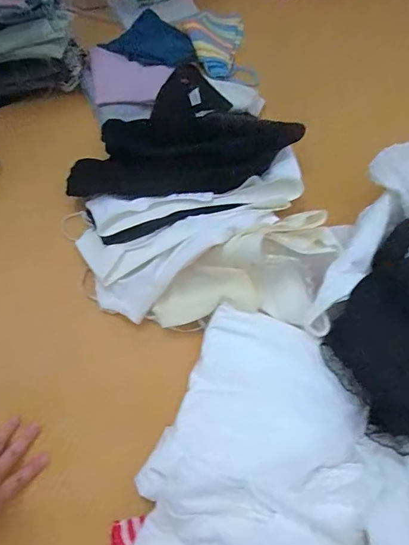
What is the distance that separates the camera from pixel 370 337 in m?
0.50

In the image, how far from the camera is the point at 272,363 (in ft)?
1.73

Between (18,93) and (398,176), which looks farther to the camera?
(18,93)

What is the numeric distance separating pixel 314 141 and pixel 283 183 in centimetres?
66.4

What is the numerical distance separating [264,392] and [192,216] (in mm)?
264

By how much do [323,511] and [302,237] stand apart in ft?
1.06

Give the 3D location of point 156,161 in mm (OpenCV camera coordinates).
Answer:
(-88, -193, 671)

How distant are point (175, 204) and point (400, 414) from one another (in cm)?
38.3

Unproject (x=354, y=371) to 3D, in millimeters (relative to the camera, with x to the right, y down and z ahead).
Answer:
(169, 114, 495)

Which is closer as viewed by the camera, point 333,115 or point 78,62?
point 78,62

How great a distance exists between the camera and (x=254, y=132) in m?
0.66

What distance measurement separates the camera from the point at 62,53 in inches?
27.72

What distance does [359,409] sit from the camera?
1.568 ft

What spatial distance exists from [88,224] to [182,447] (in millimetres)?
373

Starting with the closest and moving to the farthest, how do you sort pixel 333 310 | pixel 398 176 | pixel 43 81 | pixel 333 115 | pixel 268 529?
pixel 268 529 → pixel 333 310 → pixel 398 176 → pixel 43 81 → pixel 333 115

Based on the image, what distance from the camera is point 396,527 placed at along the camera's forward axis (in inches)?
15.61

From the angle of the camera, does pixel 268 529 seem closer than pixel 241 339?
Yes

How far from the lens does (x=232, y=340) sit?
21.53 inches

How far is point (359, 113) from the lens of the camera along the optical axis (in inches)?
45.71

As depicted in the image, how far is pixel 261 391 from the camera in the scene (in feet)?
1.69

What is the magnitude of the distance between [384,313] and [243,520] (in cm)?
27.5

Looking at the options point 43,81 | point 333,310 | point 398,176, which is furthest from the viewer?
point 43,81

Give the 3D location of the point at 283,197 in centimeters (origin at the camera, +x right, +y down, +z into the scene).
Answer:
(10.9, -11.0, 59.1)
